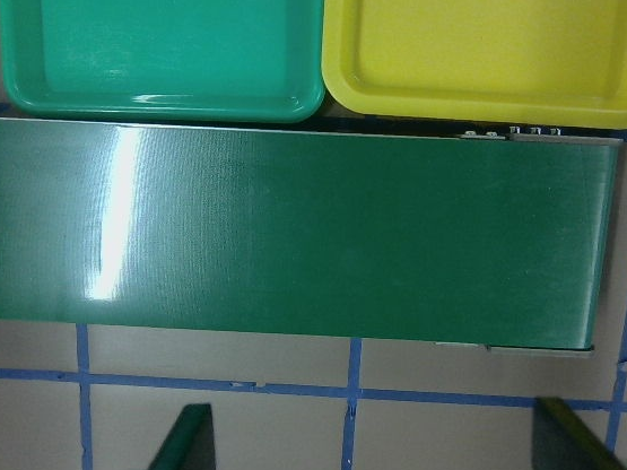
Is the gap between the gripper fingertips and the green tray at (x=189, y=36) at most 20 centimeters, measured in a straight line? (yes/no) No
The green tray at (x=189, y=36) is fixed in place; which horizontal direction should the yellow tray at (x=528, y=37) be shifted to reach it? Left
